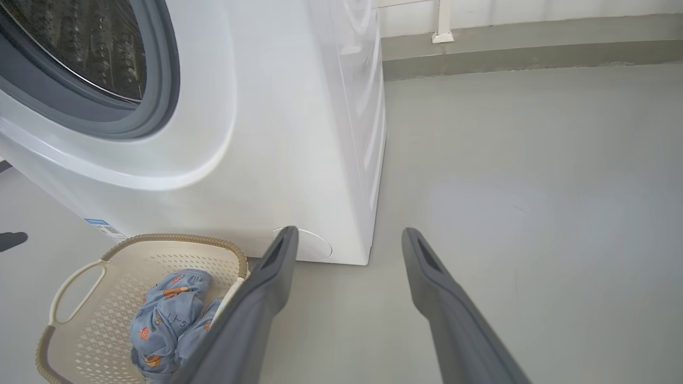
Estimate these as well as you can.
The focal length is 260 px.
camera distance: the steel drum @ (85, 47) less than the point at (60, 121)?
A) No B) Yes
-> A
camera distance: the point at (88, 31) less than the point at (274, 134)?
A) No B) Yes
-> A
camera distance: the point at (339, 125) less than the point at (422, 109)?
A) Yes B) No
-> A
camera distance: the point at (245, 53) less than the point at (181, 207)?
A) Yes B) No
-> A
